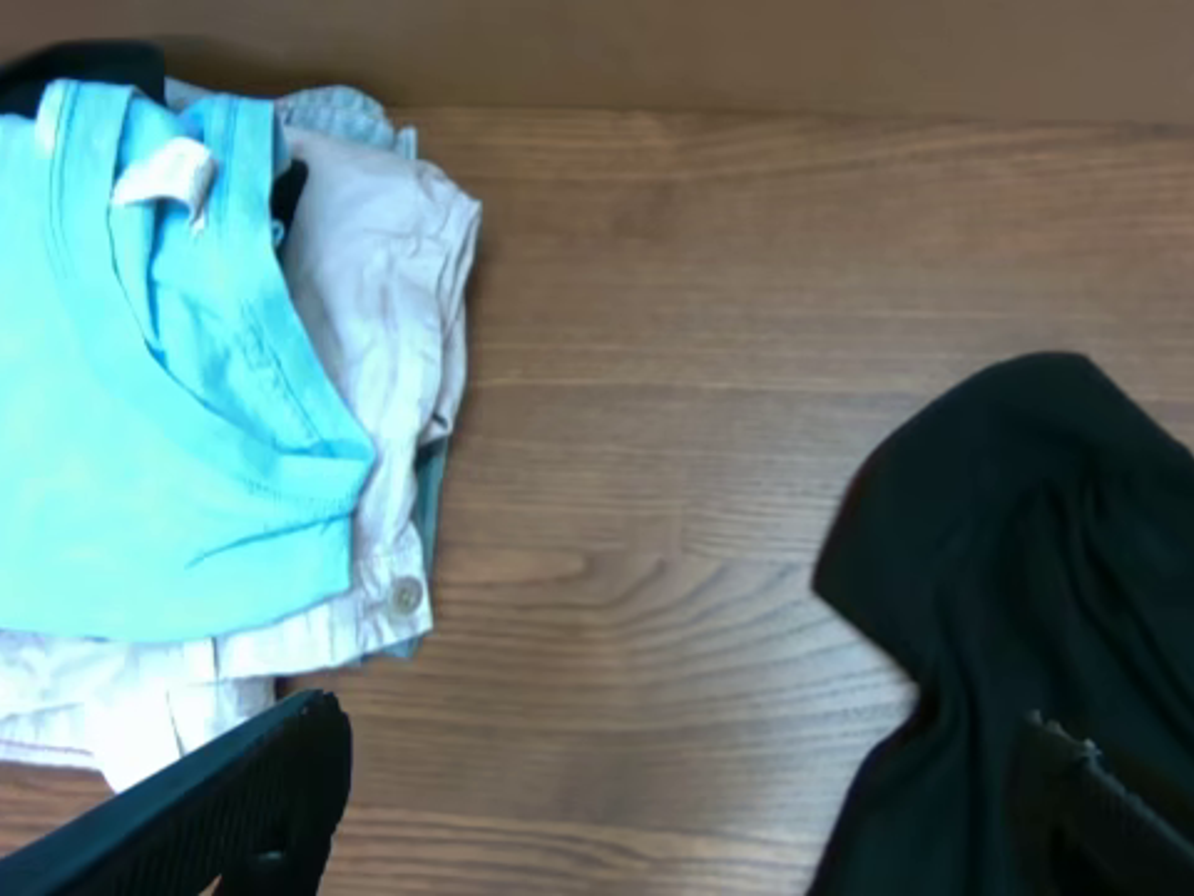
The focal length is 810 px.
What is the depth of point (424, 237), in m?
0.356
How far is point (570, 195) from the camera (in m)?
0.450
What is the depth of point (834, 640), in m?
0.384
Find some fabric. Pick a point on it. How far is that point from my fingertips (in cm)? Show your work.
Where the fingertips would meet: pixel (676, 736), depth ≈ 9.5 cm
Fabric: pixel (165, 489), depth ≈ 28.0 cm
Forward = object depth - fingertip depth = 28.0 - 9.5 = 18.5 cm
Right of the fingertips ≈ -18.1 cm
Down from the fingertips ≈ -2.0 cm
Straight-line distance = sqrt(forward^2 + right^2 + down^2) = sqrt(18.5^2 + (-18.1)^2 + (-2.0)^2) = 26.0 cm
